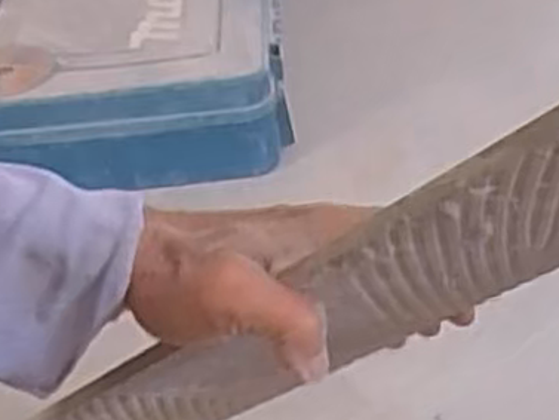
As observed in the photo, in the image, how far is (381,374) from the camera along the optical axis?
772mm

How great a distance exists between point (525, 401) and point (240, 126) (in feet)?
1.285

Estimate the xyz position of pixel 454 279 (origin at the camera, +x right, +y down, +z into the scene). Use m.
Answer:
(0.069, 0.028, 0.391)

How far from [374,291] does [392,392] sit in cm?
37.7

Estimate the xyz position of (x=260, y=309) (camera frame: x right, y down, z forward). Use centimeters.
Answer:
(-0.6, 3.7, 37.5)

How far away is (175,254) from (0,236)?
6.4 centimetres

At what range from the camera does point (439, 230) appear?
0.347m

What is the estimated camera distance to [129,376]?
479 mm

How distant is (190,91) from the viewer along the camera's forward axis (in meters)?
0.946

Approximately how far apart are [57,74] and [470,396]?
0.492 metres

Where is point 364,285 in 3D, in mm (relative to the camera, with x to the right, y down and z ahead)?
(33, 30, 393)

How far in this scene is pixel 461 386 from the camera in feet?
2.510

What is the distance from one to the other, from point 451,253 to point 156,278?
0.369ft

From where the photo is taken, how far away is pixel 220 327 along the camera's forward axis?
0.382m

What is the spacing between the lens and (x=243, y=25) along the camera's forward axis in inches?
39.75

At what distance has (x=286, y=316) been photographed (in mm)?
375

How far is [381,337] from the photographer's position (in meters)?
0.463
